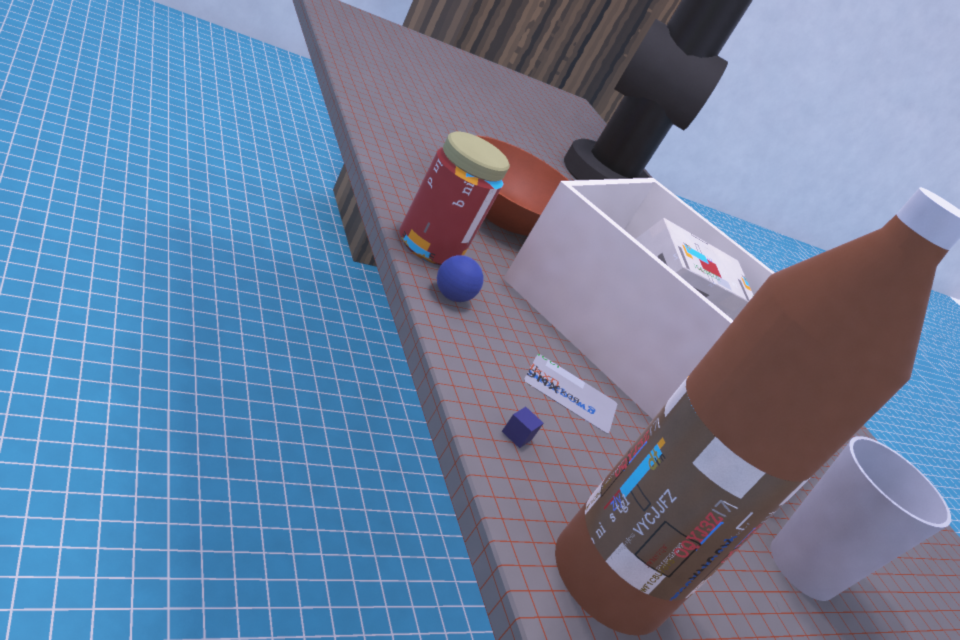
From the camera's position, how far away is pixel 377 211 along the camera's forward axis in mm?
794

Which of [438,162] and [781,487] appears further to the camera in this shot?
[438,162]

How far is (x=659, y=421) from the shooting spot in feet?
1.541

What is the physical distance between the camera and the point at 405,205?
2.729 feet

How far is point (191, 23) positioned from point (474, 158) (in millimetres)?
2457

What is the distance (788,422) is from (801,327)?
0.051m

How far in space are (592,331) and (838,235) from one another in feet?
13.482

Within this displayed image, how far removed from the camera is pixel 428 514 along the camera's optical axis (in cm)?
146.7

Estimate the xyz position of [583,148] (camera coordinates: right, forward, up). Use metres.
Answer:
(0.155, 1.171, 0.256)

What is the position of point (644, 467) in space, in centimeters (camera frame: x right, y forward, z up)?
(9.8, 46.7, -8.8)

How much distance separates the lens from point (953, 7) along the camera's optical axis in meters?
3.590

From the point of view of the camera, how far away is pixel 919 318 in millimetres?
390

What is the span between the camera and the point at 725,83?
3549mm

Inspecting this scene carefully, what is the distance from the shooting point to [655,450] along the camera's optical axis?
0.462 metres

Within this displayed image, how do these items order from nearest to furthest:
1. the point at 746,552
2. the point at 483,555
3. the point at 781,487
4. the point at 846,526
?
1. the point at 781,487
2. the point at 483,555
3. the point at 846,526
4. the point at 746,552

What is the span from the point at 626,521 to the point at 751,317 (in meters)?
0.146

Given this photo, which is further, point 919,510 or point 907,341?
point 919,510
